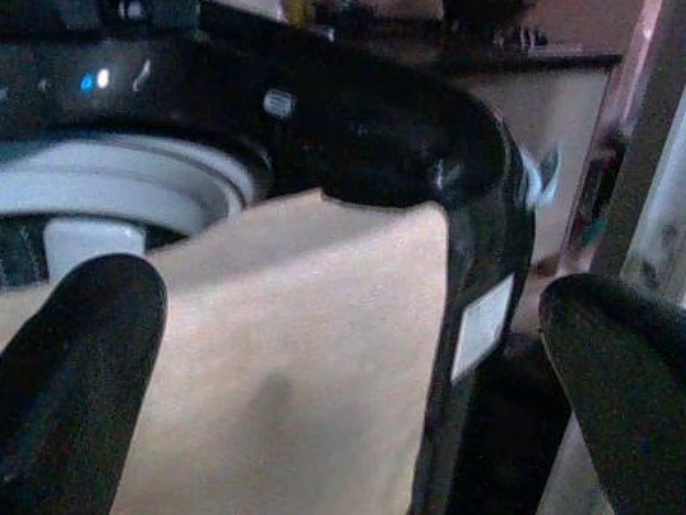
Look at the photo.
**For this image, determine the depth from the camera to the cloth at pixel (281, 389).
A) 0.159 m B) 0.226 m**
B

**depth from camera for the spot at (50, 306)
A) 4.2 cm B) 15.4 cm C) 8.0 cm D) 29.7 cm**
C

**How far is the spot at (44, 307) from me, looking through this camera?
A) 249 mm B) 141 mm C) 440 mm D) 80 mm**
D

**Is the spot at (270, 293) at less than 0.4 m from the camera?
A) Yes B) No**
A

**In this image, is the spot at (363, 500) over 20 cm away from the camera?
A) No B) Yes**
B

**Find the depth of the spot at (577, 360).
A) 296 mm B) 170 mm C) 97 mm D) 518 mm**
C

